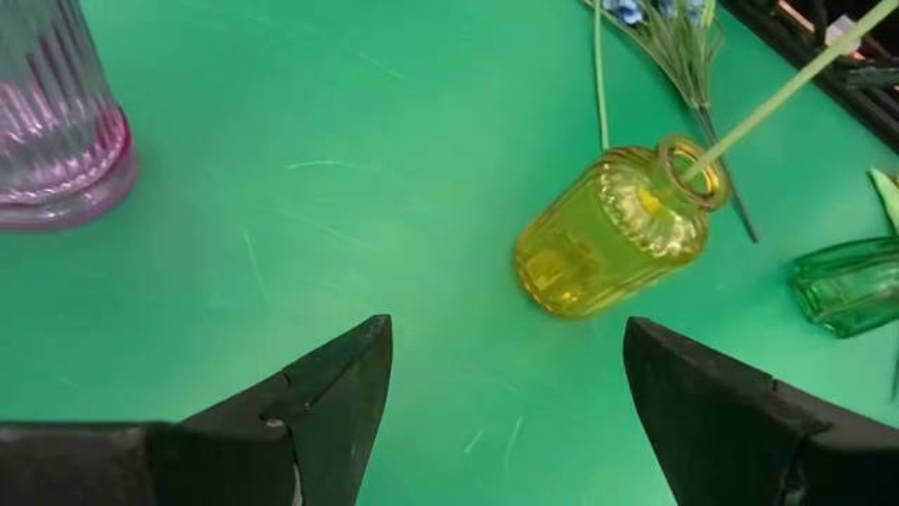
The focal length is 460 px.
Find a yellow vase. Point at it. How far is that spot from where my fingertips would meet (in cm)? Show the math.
Where the fingertips would meet: pixel (496, 336), depth ≈ 11.0 cm
Yellow vase: pixel (610, 231), depth ≈ 18.7 cm
Forward = object depth - fingertip depth = 18.7 - 11.0 = 7.7 cm
Right of the fingertips ≈ 5.4 cm
Down from the fingertips ≈ -3.0 cm
Straight-line distance = √(forward² + right² + down²) = √(7.7² + 5.4² + (-3.0)²) = 9.9 cm
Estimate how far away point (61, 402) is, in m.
0.150
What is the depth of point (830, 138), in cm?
48.9
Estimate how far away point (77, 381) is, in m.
0.154
